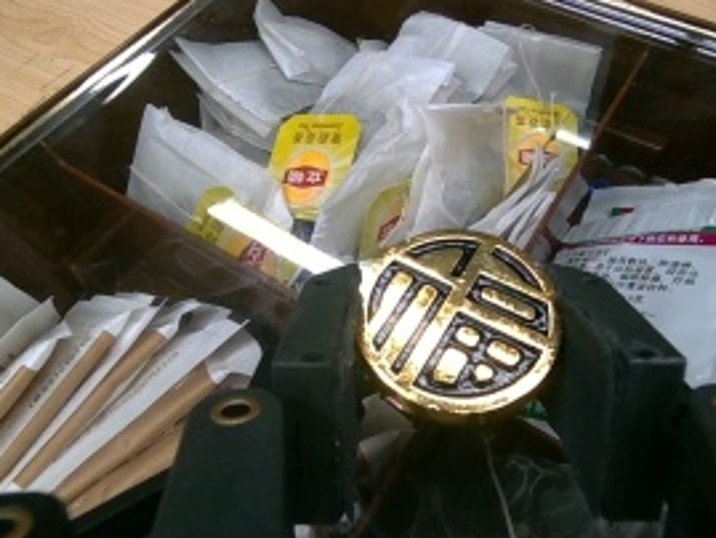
How far is the point at (536, 161) from the point at (384, 19)? [mm]
95 millimetres.

Depth to the point at (552, 203), please. [mm]
139 millimetres.

Looking at this photo, would you say the point at (384, 19) is nearer to the camera than the point at (315, 448)?
No.

Distance of the point at (608, 158) from the lens? [mm]
195 millimetres.

need distance the point at (618, 145) to the point at (105, 131)
[mm]
161 millimetres.

How far back from the lens is the point at (105, 131)? [mm]
168 millimetres.

quick check: the point at (618, 145) or the point at (536, 161) closer to cam?
The point at (536, 161).

